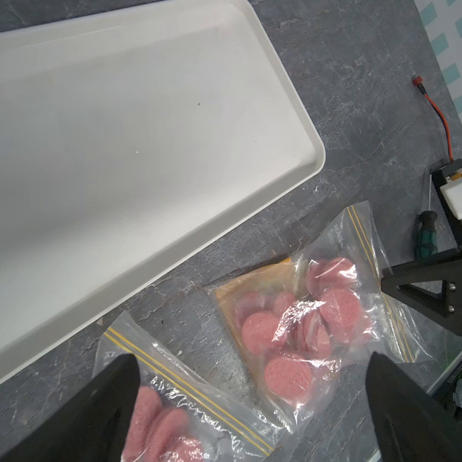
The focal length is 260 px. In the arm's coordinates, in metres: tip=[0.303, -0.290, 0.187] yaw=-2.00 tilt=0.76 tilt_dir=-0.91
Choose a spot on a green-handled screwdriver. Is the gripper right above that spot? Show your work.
Green-handled screwdriver: at (427, 236)
Spot straight below the gripper: (178, 313)
Gap right in the image ≈ 0.348 m
Gap up in the image ≈ 0.085 m
Image right, in the arm's axes = (cos(yaw), sin(yaw)) = (cos(-2.00), sin(-2.00)) = (-0.416, -0.909)
Image up, in the arm's axes = (-sin(yaw), cos(yaw)) = (0.909, -0.416)
Move = gap right · image right + gap up · image up = 0.348 · (-0.416, -0.909) + 0.085 · (0.909, -0.416) = (-0.068, -0.352) m
Target = tip + move = (0.303, -0.290) + (-0.068, -0.352) = (0.235, -0.642) m
Length of the move = √((-0.068)² + (-0.352)²) = 0.359 m
Lined up (within 0.02 m)? 0.359 ≥ 0.02, so no
